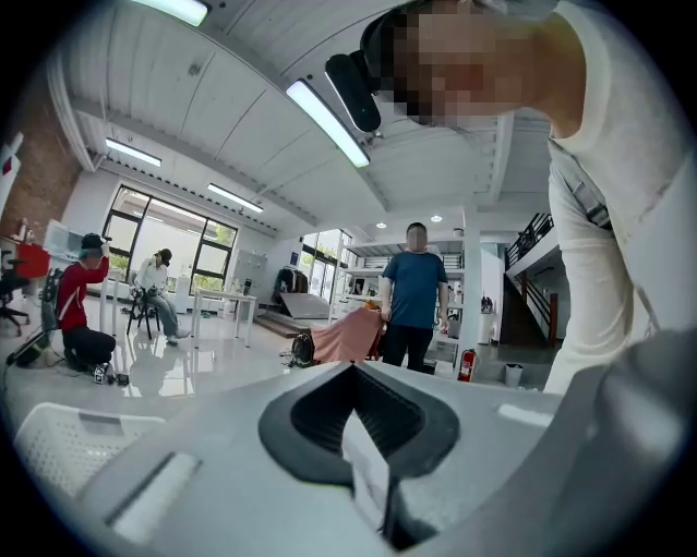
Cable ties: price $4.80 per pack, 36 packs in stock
Question: Next, the distance between the person located at (412, 292) and the point at (476, 203).
Answer: ~221 cm

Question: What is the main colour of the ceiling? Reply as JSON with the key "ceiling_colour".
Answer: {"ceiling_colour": "white"}

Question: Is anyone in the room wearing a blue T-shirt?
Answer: Yes, a standing man is.

Question: Tell me the distance from the viewpoint to the point at (449, 340).
Answer: Around 170 cm.

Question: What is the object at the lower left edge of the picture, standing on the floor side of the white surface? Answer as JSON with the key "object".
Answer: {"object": "white plastic basket"}

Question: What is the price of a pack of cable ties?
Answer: A pack of cable ties costs $4.80.

